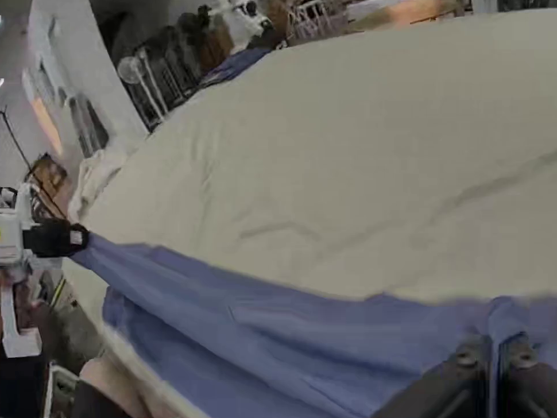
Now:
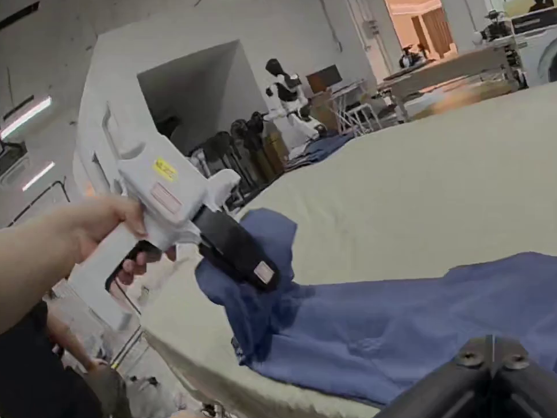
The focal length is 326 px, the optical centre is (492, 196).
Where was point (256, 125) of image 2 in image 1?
[201, 19]
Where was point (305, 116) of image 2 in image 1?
[251, 11]
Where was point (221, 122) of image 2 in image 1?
[170, 15]
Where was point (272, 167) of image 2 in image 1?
[214, 62]
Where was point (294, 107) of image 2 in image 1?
[241, 1]
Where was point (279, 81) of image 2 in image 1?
out of view
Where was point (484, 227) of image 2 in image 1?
[309, 225]
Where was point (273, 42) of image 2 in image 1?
out of view
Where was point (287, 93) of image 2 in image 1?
out of view
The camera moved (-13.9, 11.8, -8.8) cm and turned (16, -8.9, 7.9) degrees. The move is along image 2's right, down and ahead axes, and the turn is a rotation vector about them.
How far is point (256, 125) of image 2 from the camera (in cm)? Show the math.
Match in image 1: (201, 19)
Lens distortion: too large to triangulate
Estimated depth ~ 391.4 cm
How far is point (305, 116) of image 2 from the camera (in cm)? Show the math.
Match in image 1: (251, 11)
Lens distortion: too large to triangulate
Estimated depth ~ 365.4 cm
